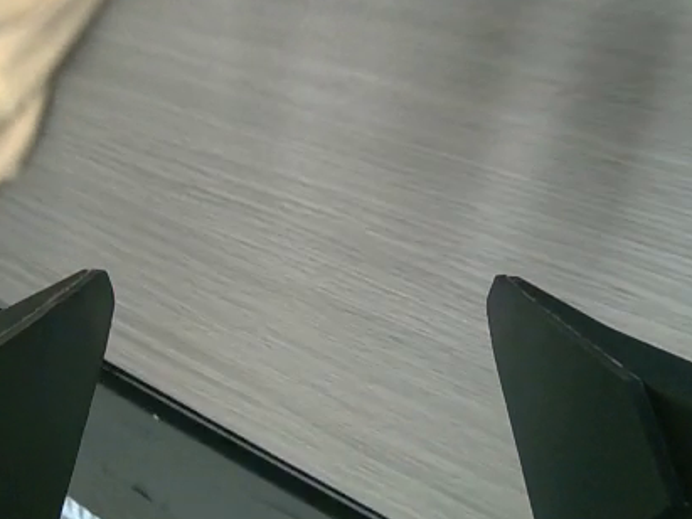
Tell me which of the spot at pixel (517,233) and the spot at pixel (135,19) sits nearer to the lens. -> the spot at pixel (517,233)
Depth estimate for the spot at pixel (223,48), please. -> 28 centimeters
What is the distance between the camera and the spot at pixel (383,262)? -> 28 centimeters
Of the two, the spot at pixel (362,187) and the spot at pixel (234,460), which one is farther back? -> the spot at pixel (234,460)
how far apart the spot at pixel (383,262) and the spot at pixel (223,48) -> 11 centimeters
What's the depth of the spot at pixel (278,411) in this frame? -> 34 centimeters
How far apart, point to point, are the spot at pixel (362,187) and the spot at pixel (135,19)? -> 13 centimeters
